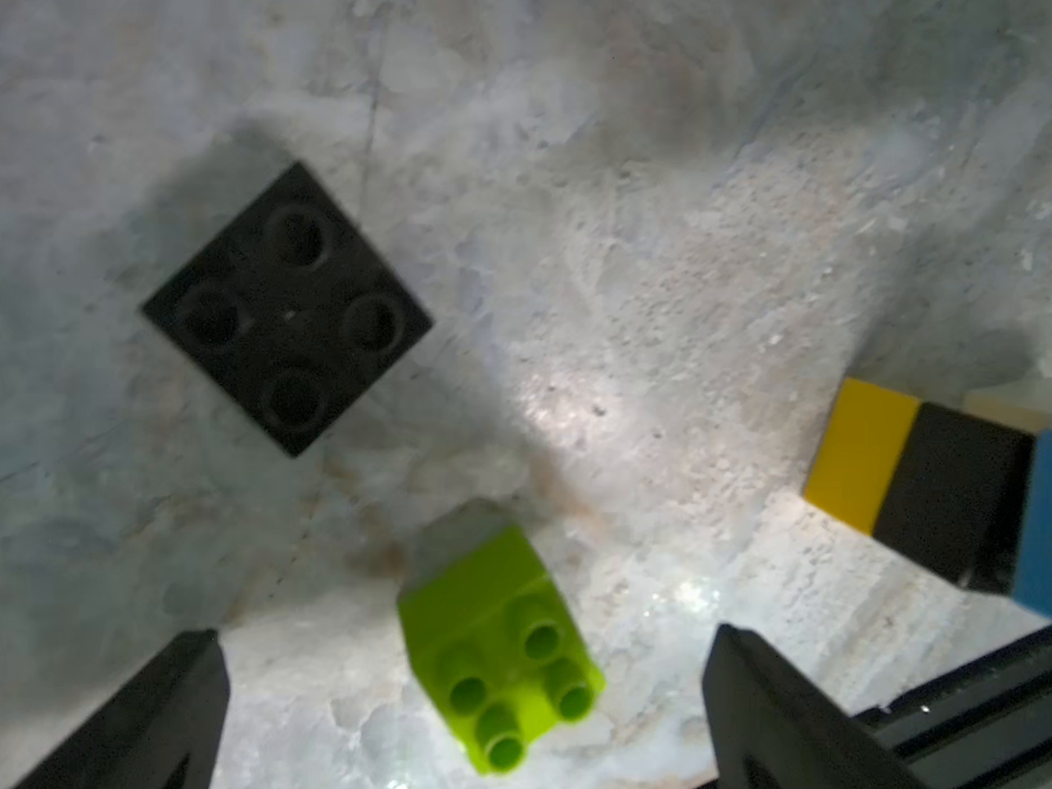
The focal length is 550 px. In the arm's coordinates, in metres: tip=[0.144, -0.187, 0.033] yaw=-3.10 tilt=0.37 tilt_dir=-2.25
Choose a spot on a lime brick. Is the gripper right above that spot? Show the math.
Lime brick: at (507, 674)
Spot straight below the gripper: (448, 612)
Error right in the image: about 0.011 m
Error up in the image: about -0.010 m
Image right, in the arm's axes = (cos(yaw), sin(yaw)) = (cos(-3.10), sin(-3.10)) = (-0.999, -0.042)
Image up, in the arm's axes = (-sin(yaw), cos(yaw)) = (0.042, -0.999)
Move = error right * image right + error up * image up = 0.011 * (-0.999, -0.042) + (-0.010) * (0.042, -0.999) = (-0.011, 0.010) m
Target = tip + move = (0.144, -0.187) + (-0.011, 0.010) = (0.133, -0.177) m
Distance to move = sqrt((-0.011)^2 + 0.010^2) = 0.015 m
Lined up (within 0.02 m)? 0.015 < 0.02, so yes
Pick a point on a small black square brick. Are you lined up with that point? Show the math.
Small black square brick: at (289, 312)
Spot straight below the gripper: (448, 612)
Error right in the image: about -0.026 m
Error up in the image: about 0.057 m
Image right, in the arm's axes = (cos(yaw), sin(yaw)) = (cos(-3.10), sin(-3.10)) = (-0.999, -0.042)
Image up, in the arm's axes = (-sin(yaw), cos(yaw)) = (0.042, -0.999)
Move = error right * image right + error up * image up = -0.026 * (-0.999, -0.042) + 0.057 * (0.042, -0.999) = (0.028, -0.056) m
Target = tip + move = (0.144, -0.187) + (0.028, -0.056) = (0.172, -0.243) m
Distance to move = sqrt(0.028^2 + (-0.056)^2) = 0.063 m
Lined up (within 0.02 m)? 0.063 >= 0.02, so no
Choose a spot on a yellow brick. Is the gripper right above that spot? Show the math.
Yellow brick: at (873, 414)
Spot straight below the gripper: (448, 612)
Error right in the image: about 0.104 m
Error up in the image: about 0.028 m
Image right, in the arm's axes = (cos(yaw), sin(yaw)) = (cos(-3.10), sin(-3.10)) = (-0.999, -0.042)
Image up, in the arm's axes = (-sin(yaw), cos(yaw)) = (0.042, -0.999)
Move = error right * image right + error up * image up = 0.104 * (-0.999, -0.042) + 0.028 * (0.042, -0.999) = (-0.103, -0.032) m
Target = tip + move = (0.144, -0.187) + (-0.103, -0.032) = (0.041, -0.219) m
Distance to move = sqrt((-0.103)^2 + (-0.032)^2) = 0.108 m
Lined up (within 0.02 m)? 0.108 >= 0.02, so no
